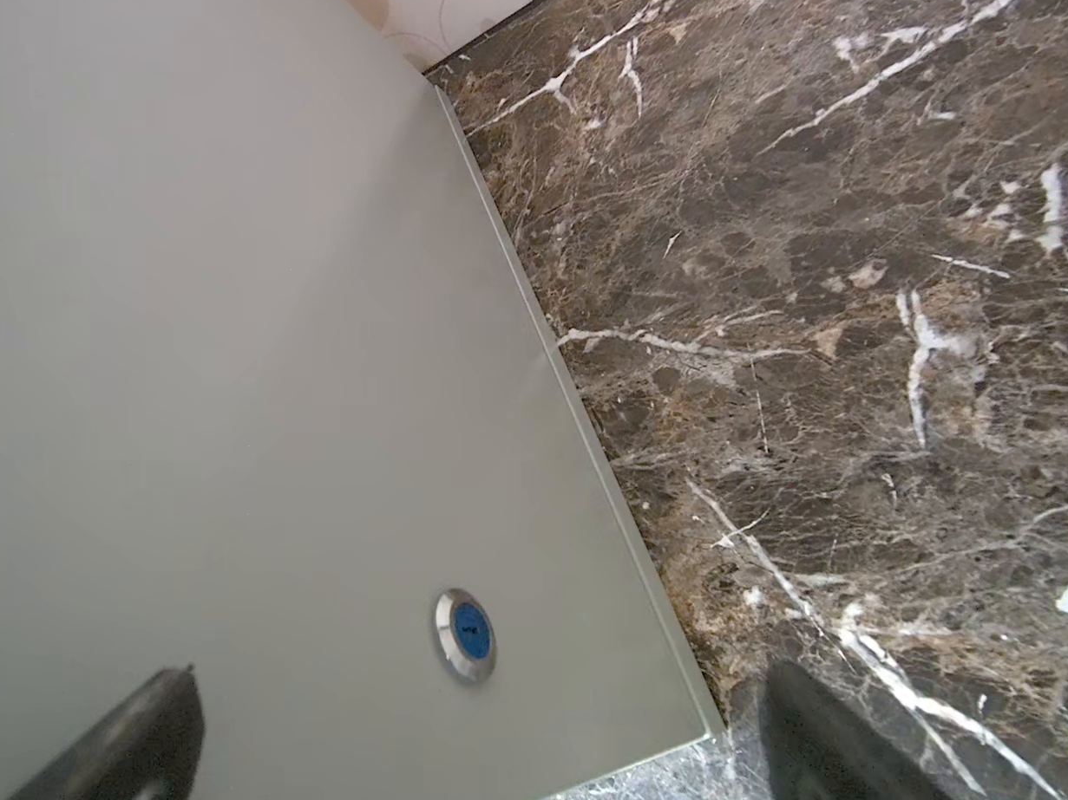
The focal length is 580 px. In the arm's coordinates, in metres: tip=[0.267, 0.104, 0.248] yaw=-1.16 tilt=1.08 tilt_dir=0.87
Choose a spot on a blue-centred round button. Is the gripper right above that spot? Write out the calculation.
Blue-centred round button: pixel (470, 621)
Going straight down, the gripper lands at: (813, 667)
Offset right in the image ≈ -0.056 m
Offset up in the image ≈ 0.016 m
Image right, in the arm's axes = (cos(yaw), sin(yaw)) = (cos(-1.16), sin(-1.16)) = (0.399, -0.917)
Image up, in the arm's axes = (-sin(yaw), cos(yaw)) = (0.917, 0.399)
Move = offset right × image right + offset up × image up = -0.056 × (0.399, -0.917) + 0.016 × (0.917, 0.399) = (-0.008, 0.058) m
Target = tip + move = (0.267, 0.104) + (-0.008, 0.058) = (0.259, 0.162) m
Distance to move = √((-0.008)² + 0.058²) = 0.059 m
Lined up (within 0.02 m)? 0.059 ≥ 0.02, so no
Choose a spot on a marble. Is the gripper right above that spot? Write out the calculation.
Marble: pixel (892, 151)
Going straight down, the gripper lands at: (813, 667)
Offset right in the image ≈ 0.091 m
Offset up in the image ≈ 0.227 m
Image right, in the arm's axes = (cos(yaw), sin(yaw)) = (cos(-1.16), sin(-1.16)) = (0.399, -0.917)
Image up, in the arm's axes = (-sin(yaw), cos(yaw)) = (0.917, 0.399)
Move = offset right × image right + offset up × image up = 0.091 × (0.399, -0.917) + 0.227 × (0.917, 0.399) = (0.244, 0.007) m
Target = tip + move = (0.267, 0.104) + (0.244, 0.007) = (0.511, 0.111) m
Distance to move = √(0.244² + 0.007²) = 0.244 m
Lined up (within 0.02 m)? 0.244 ≥ 0.02, so no
